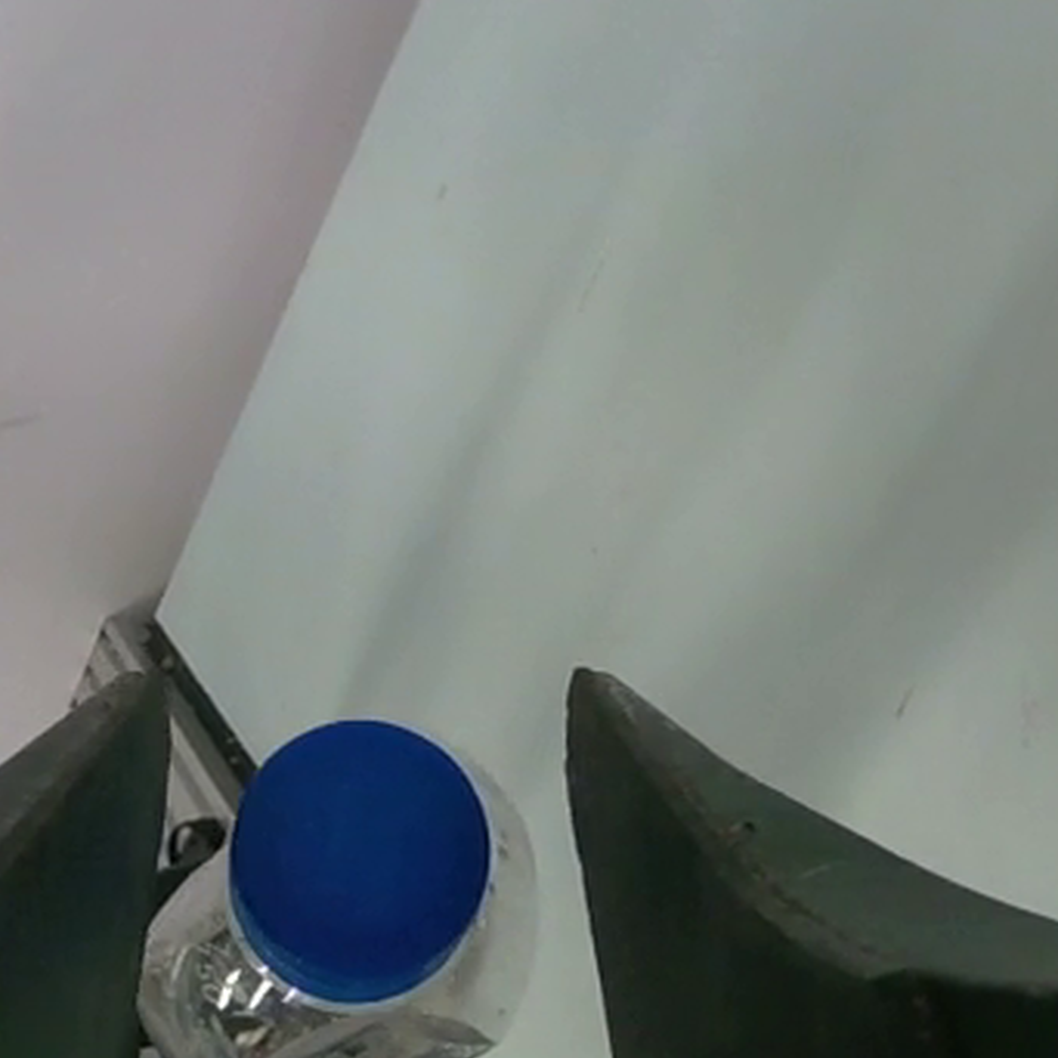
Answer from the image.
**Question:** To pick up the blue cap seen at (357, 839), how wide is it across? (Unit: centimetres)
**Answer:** 2.9

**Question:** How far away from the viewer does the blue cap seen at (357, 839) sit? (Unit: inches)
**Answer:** 5.4

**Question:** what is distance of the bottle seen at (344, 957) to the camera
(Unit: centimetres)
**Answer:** 13.2

